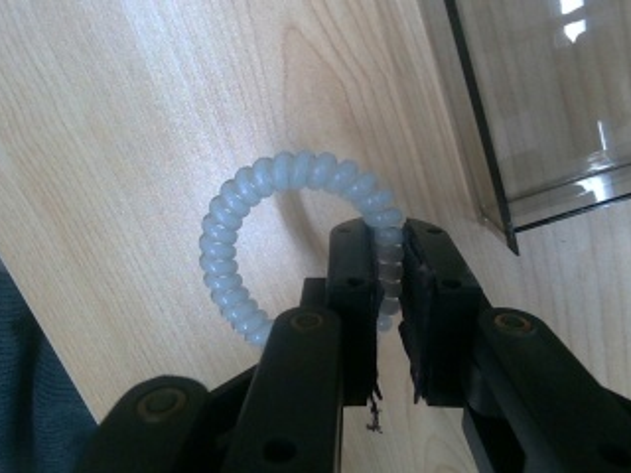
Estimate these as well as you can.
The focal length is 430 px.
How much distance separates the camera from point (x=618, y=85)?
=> Approximately 129 mm.
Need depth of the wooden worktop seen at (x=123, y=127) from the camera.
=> It's roughly 145 mm from the lens.
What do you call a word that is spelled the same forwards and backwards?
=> A word that reads the same in both directions is called a palindrome.
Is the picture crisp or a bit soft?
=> A bit soft and grainy
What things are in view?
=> A black gripper, a pale coiled ring, a clear container, a wooden surface and some dark blue fabric
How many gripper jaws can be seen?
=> Two
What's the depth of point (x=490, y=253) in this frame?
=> Point (x=490, y=253) sits about 147 mm away.
